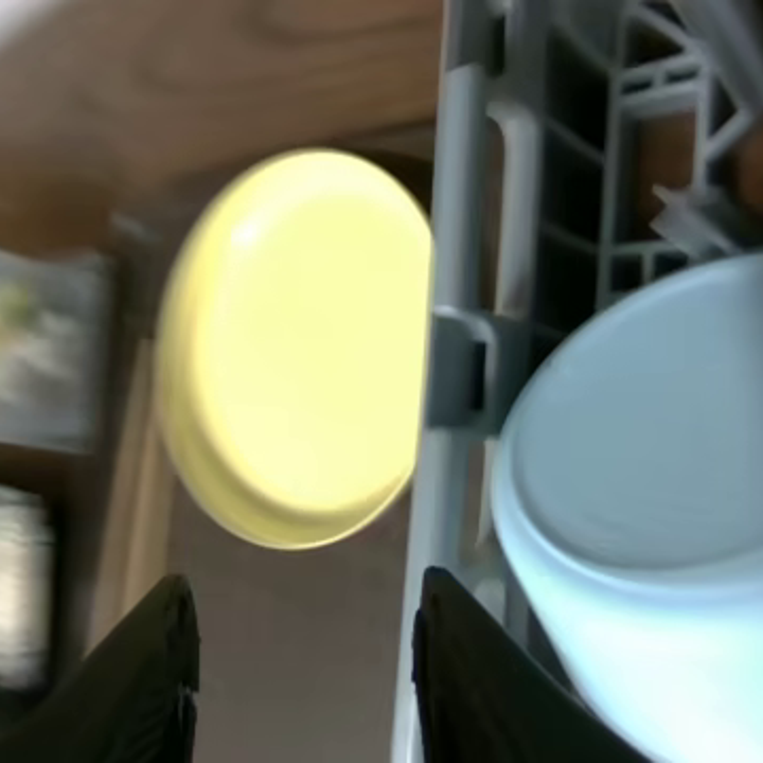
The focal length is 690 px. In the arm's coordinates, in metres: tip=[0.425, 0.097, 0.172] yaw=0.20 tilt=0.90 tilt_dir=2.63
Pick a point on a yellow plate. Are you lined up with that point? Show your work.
Yellow plate: pixel (291, 329)
Spot straight below the gripper: (535, 567)
Error right in the image ~ -0.171 m
Error up in the image ~ 0.086 m
Image right, in the arm's axes = (cos(yaw), sin(yaw)) = (cos(0.20), sin(0.20)) = (0.980, 0.199)
Image up, in the arm's axes = (-sin(yaw), cos(yaw)) = (-0.199, 0.980)
Move = error right * image right + error up * image up = -0.171 * (0.980, 0.199) + 0.086 * (-0.199, 0.980) = (-0.185, 0.050) m
Goal = tip + move = (0.425, 0.097) + (-0.185, 0.050) = (0.240, 0.147) m
Distance to move = sqrt((-0.185)**2 + 0.050**2) = 0.192 m
Lined up (within 0.02 m)? 0.192 >= 0.02, so no
